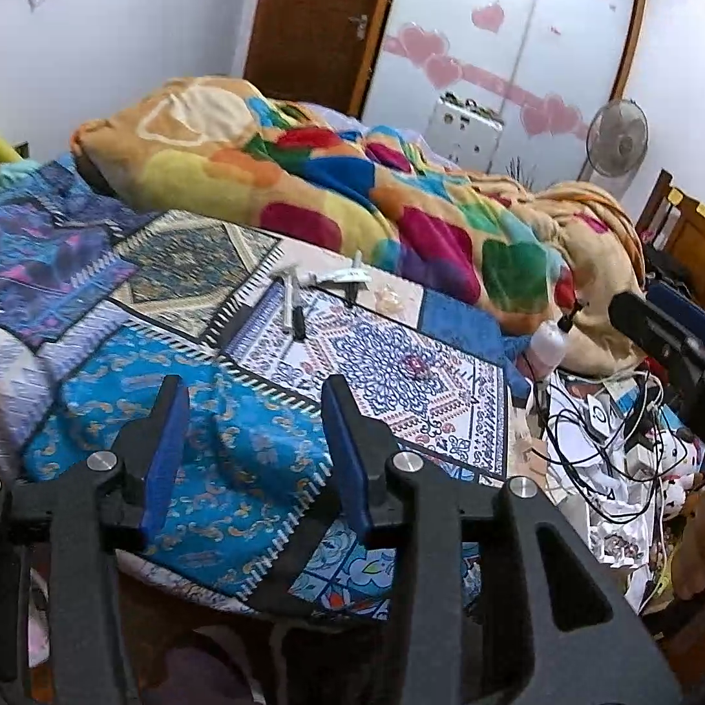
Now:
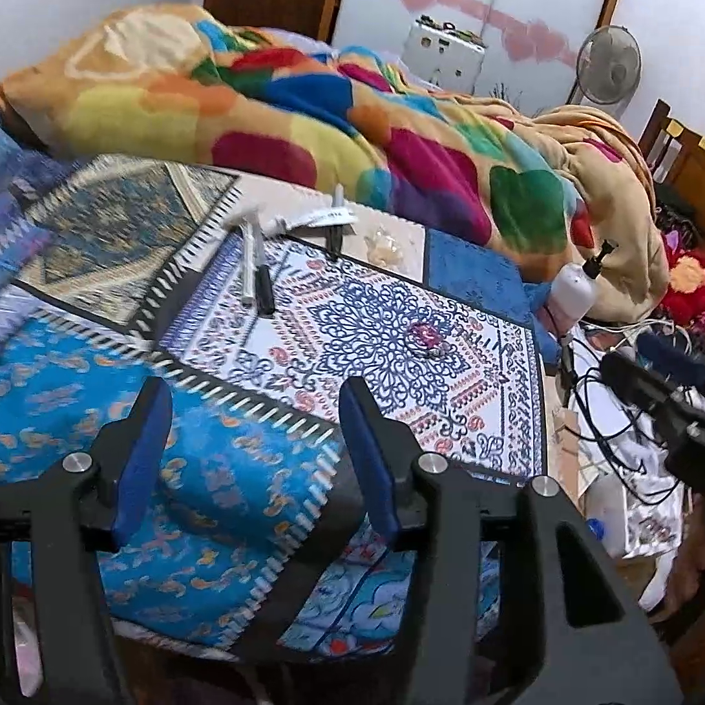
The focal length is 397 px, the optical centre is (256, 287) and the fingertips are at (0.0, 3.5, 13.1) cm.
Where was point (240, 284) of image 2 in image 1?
[282, 318]
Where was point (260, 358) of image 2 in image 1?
[294, 368]
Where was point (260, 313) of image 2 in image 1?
[295, 338]
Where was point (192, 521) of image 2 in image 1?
[236, 477]
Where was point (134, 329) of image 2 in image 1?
[204, 341]
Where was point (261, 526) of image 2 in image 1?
[287, 481]
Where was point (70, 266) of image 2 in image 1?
[153, 292]
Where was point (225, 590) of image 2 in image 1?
[253, 539]
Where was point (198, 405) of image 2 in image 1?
[249, 394]
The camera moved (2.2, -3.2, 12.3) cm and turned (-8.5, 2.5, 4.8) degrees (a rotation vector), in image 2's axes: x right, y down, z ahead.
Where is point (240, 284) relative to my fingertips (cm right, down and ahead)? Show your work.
Same point in image 1: (282, 318)
Lens distortion: small
With the camera's turn undone = (282, 318) rotated by (8.5, -2.5, -4.8) degrees = (265, 257)
Disparity in y = 257 - 284 = -27 px
Pixels from centre = 257 - 287 = -30 px
Depth = (focal length * move down - pixels from centre * move ahead) / disparity = (397 * (-3.2) - (-30) * 12.3) / (-27) = (-1270.4 - (-369)) / (-27) = -901.4 / (-27) = 33.4 cm
Right of the camera = (x - centre x) * depth / focal length = (240 - 256) * 33.4 / 397 = -1.3 cm
Down from the camera = (y - centre y) * depth / focal length = (284 - 287) * 33.4 / 397 = -0.3 cm
Offset = (right, down, depth) - fingertips = (-1.3, -0.3, 33.4) - (0.0, 3.5, 13.1) = (-1.3, -3.8, 20.3) cm
Is that point where the fingertips would close? no
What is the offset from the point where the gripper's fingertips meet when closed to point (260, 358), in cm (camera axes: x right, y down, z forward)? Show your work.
Same point in image 1: (294, 368)
Lens distortion: small
With the camera's turn undone = (294, 368) rotated by (8.5, -2.5, -4.8) degrees = (280, 305)
Disparity in y = 305 - 358 = -53 px
Pixels from centre = 305 - 287 = 18 px
Depth = (focal length * move down - pixels from centre * move ahead) / disparity = (397 * (-3.2) - 18 * 12.3) / (-53) = (-1270.4 - 221.4) / (-53) = -1491.8 / (-53) = 28.1 cm
Right of the camera = (x - centre x) * depth / focal length = (260 - 256) * 28.1 / 397 = 0.3 cm
Down from the camera = (y - centre y) * depth / focal length = (358 - 287) * 28.1 / 397 = 5.0 cm
Offset = (right, down, depth) - fingertips = (0.3, 5.0, 28.1) - (0.0, 3.5, 13.1) = (0.3, 1.5, 15.0) cm
Is that point where the fingertips would close? no
